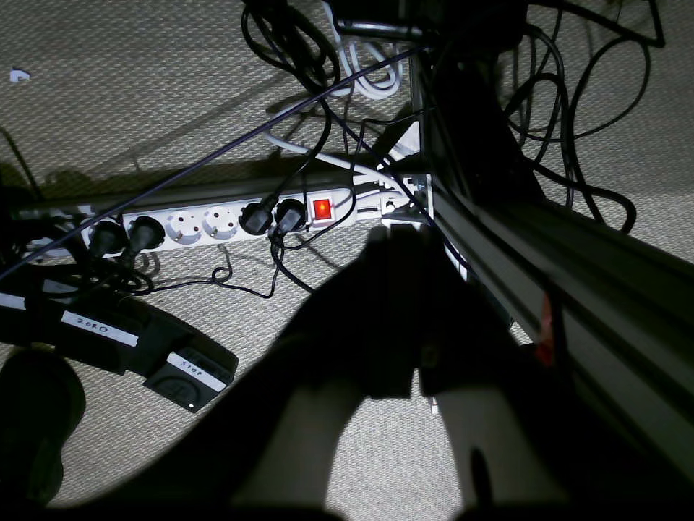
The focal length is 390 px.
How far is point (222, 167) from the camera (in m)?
0.493
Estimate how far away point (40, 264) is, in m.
0.457
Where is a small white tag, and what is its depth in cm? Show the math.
Location: (76, 320)
Opposite edges: (62, 315), (136, 341)
Span in the image = √((136 − 62)² + (341 − 315)²) = 78 px
True span ≈ 9.1 cm
Depth = focal length × true span ÷ span in the image = 390 × 9.1 ÷ 78 = 45.5 cm
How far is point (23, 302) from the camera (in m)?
0.470
